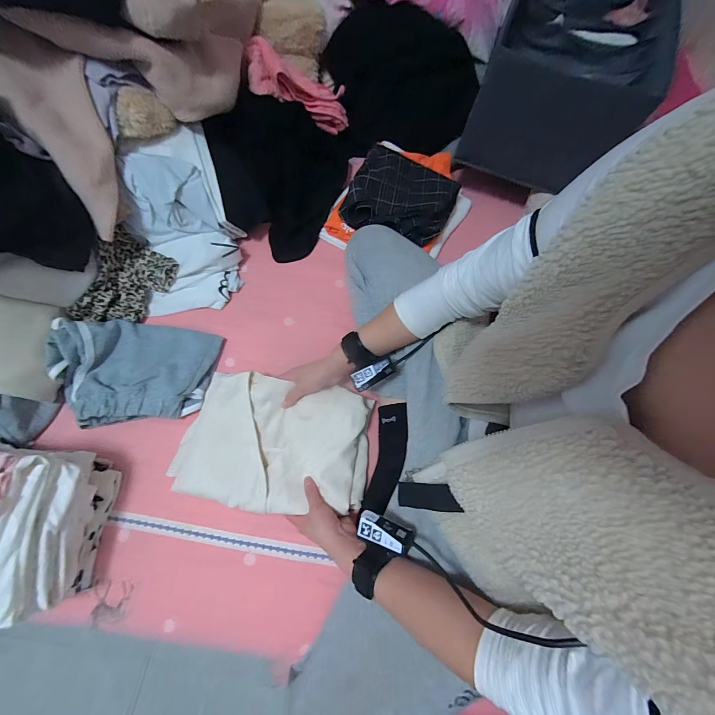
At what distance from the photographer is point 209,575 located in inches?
19.47

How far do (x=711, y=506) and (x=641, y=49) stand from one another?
0.845m

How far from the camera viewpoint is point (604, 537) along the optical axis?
0.186 meters

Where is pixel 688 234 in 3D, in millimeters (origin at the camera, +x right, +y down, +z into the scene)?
(186, -69, 178)

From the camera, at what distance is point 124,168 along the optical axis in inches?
21.48

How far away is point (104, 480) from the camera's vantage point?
50.5 centimetres

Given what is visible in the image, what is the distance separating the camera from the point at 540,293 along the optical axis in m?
0.273

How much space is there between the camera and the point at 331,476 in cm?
50.5

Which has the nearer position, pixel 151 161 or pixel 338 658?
pixel 338 658

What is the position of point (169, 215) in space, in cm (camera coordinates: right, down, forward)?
(-34.0, -25.6, 57.2)

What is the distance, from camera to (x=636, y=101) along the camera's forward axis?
0.533 m

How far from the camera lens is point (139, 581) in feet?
1.613

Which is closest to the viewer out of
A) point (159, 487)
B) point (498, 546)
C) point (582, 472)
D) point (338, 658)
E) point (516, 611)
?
point (582, 472)

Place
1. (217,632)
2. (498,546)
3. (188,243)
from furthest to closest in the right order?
(188,243) → (217,632) → (498,546)

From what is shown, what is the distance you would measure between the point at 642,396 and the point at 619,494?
0.069 metres

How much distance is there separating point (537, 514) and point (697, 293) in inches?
6.54

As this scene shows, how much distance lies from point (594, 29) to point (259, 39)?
64.0 cm

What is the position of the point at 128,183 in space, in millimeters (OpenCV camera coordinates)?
(-393, -299, 543)

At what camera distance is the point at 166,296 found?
0.630 m

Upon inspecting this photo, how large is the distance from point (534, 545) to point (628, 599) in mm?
56

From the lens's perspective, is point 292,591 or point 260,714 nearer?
point 292,591

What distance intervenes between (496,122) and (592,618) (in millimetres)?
666

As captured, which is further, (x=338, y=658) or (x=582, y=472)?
(x=338, y=658)
